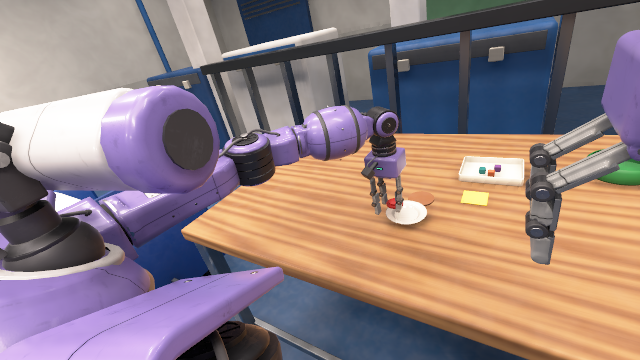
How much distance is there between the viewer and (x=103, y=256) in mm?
283

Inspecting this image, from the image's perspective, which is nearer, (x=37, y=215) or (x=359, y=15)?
(x=37, y=215)

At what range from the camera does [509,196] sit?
84.7 cm

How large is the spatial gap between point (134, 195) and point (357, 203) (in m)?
0.668

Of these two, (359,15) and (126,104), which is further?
(359,15)

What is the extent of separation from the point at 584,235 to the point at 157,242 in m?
1.838

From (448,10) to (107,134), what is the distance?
4978 mm

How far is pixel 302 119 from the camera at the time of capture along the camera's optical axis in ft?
9.848

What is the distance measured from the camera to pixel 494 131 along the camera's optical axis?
2519 millimetres

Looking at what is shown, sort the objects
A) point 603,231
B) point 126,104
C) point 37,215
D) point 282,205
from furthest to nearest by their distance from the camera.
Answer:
point 282,205 → point 603,231 → point 37,215 → point 126,104

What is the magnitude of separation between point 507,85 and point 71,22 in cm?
587.6

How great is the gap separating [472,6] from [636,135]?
482.3 centimetres

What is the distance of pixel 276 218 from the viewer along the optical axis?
39.38 inches

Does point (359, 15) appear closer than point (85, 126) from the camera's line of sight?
No

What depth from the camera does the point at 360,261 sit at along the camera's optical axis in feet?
2.442

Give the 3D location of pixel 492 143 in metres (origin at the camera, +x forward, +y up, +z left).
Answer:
(1.151, 0.147, -0.696)

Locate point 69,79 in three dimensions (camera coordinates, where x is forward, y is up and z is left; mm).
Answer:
(4362, 1536, 3829)

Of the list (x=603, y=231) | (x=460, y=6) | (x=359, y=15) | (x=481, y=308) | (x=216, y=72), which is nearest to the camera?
(x=481, y=308)

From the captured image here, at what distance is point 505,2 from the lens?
3727mm

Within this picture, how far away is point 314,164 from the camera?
132.7cm

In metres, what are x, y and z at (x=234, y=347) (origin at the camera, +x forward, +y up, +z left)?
(0.192, -0.112, 0.057)

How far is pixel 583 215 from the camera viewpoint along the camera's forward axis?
0.725m

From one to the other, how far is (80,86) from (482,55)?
553.7 centimetres
